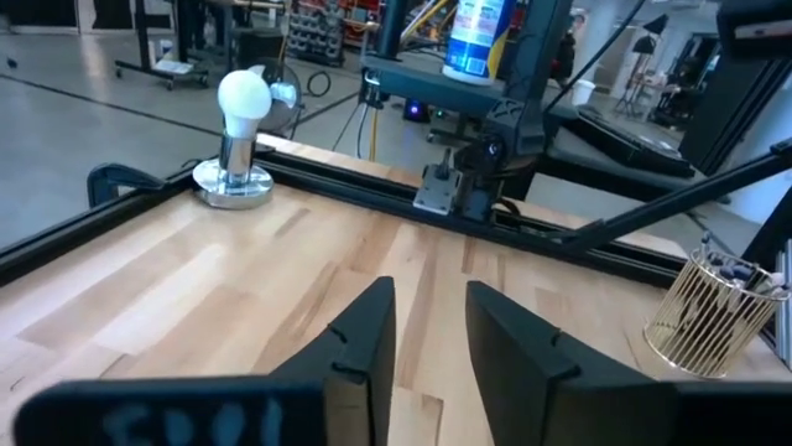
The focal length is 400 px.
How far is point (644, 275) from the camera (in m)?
0.524
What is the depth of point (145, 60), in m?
3.555
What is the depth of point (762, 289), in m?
0.347
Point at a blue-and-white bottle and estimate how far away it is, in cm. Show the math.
Pixel: (484, 35)
Opposite edges: (452, 32), (505, 45)
Size in the image = sqrt((505 - 452)^2 + (45 - 32)^2) = 55 px
Actual size: about 10.5 cm
Depth = focal length * actual size / size in the image = 400 * 10.5 / 55 = 76.4 cm
